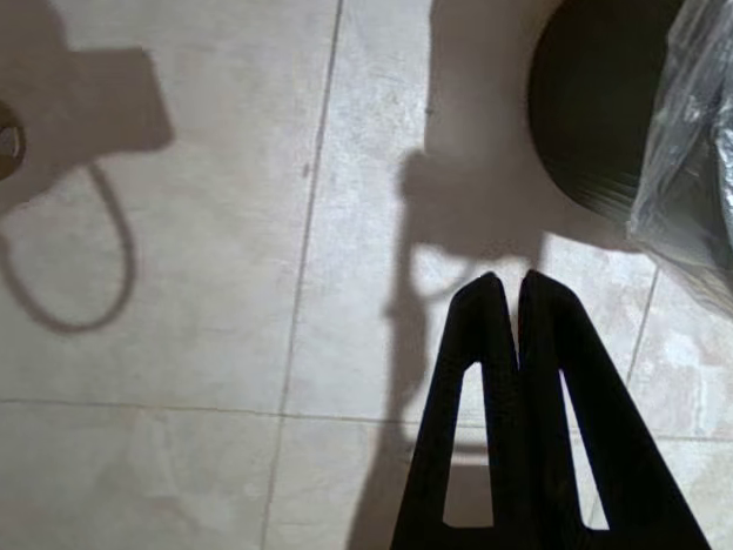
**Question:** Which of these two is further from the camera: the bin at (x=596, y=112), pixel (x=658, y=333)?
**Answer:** I'd go with pixel (x=658, y=333).

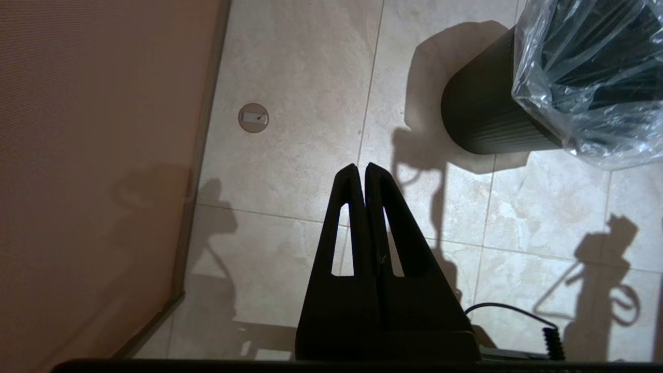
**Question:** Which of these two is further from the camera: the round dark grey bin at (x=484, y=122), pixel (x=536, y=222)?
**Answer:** I'd go with pixel (x=536, y=222).

